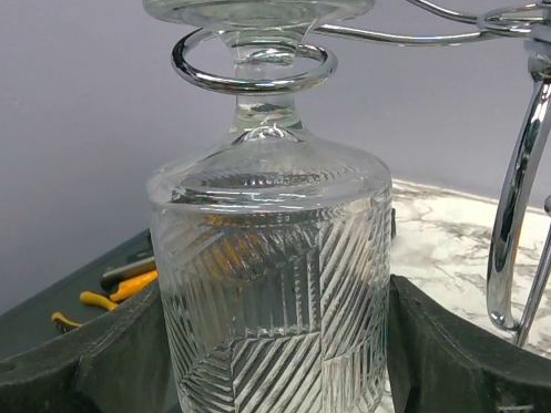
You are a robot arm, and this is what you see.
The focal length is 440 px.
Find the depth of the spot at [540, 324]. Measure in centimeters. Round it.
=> The depth is 41 cm.
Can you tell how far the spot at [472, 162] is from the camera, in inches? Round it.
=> The camera is 25 in from the spot at [472, 162].
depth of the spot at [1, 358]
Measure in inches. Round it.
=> It's roughly 18 in from the lens.
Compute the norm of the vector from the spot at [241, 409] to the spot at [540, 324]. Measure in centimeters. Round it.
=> About 42 cm apart.
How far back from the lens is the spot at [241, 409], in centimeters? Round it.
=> Approximately 10 cm.
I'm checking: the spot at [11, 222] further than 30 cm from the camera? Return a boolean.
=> True
